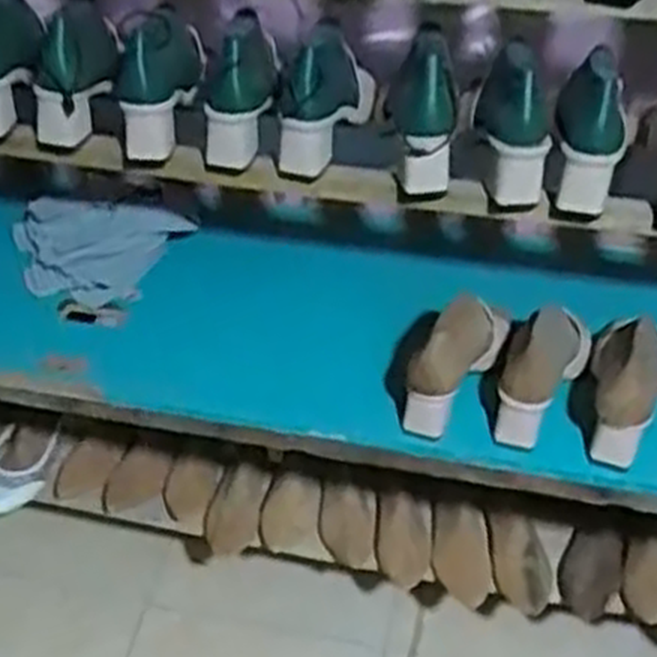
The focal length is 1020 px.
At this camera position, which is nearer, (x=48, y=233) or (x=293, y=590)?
(x=48, y=233)

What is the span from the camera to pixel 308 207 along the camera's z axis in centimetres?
149.5

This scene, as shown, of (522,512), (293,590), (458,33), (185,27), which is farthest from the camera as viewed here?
(293,590)

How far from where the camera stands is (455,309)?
43.77 inches

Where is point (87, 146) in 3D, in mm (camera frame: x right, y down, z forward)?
(-274, -207, 1162)

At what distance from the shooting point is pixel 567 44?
1.268 metres

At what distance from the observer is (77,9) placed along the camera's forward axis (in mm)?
1093

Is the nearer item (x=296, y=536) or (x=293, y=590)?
(x=296, y=536)

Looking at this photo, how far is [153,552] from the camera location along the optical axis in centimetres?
182.8

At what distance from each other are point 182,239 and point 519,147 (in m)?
0.531

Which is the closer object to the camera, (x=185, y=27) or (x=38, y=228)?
(x=185, y=27)

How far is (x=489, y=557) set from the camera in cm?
151.6

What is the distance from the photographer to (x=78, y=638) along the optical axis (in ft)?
5.550

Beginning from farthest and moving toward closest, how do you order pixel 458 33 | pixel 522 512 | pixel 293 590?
pixel 293 590
pixel 522 512
pixel 458 33

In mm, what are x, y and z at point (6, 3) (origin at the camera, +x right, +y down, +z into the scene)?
(-348, -350, 1108)

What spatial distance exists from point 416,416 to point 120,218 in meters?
0.525

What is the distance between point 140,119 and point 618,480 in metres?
0.646

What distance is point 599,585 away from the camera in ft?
4.816

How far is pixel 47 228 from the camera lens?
1415 millimetres

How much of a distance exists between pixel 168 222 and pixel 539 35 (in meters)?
0.522

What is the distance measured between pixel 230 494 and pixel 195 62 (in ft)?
2.138

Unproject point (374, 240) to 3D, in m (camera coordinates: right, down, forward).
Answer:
(0.065, -0.126, 1.503)

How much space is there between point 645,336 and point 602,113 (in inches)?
9.54
